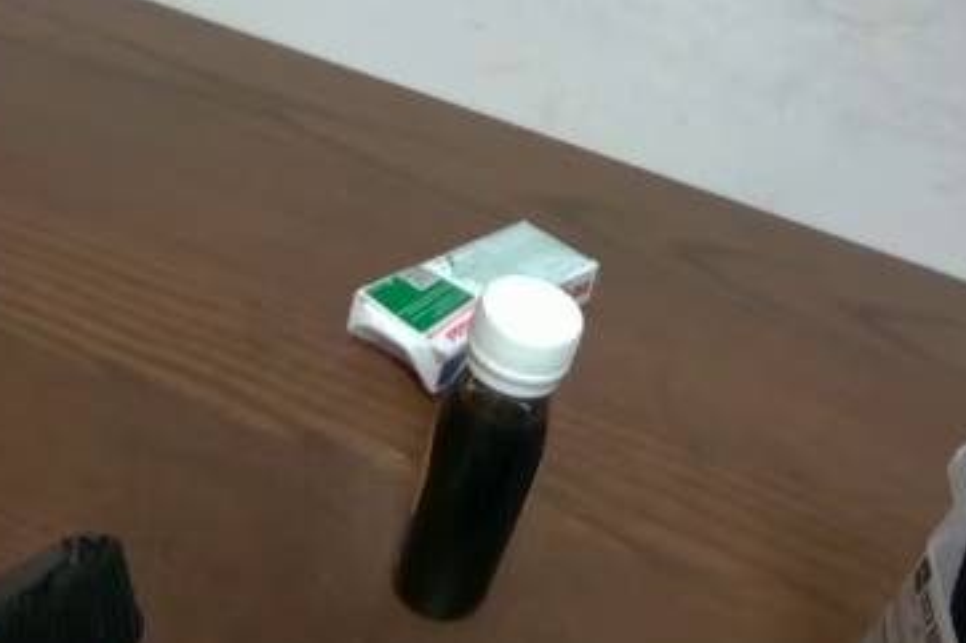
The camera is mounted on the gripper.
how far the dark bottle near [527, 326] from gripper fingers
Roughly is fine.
Approx. 14 cm.
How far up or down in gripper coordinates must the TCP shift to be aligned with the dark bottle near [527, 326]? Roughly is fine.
4 cm down.
